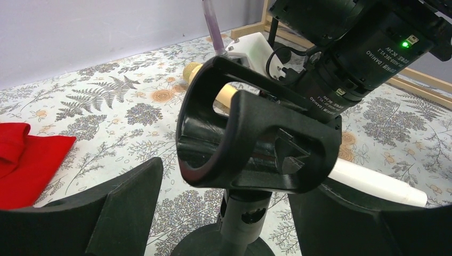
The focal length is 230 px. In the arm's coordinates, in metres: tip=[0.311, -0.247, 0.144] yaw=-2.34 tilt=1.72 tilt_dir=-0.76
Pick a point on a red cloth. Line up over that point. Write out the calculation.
Red cloth: pixel (32, 154)
Where the gripper would land: (217, 237)
Error right in the picture ≈ -0.236 m
Error up in the picture ≈ 0.096 m
Picture right, in the arm's axes = (cos(yaw), sin(yaw)) = (cos(-2.34), sin(-2.34)) = (-0.696, -0.718)
Picture up, in the arm's axes = (-sin(yaw), cos(yaw)) = (0.718, -0.696)
Move = error right · picture right + error up · picture up = -0.236 · (-0.696, -0.718) + 0.096 · (0.718, -0.696) = (0.233, 0.103) m
Target = tip + move = (0.311, -0.247) + (0.233, 0.103) = (0.544, -0.144) m
Distance to move = √(0.233² + 0.103²) = 0.255 m
Lined up before the move (within 0.02 m)? 0.255 ≥ 0.02, so no
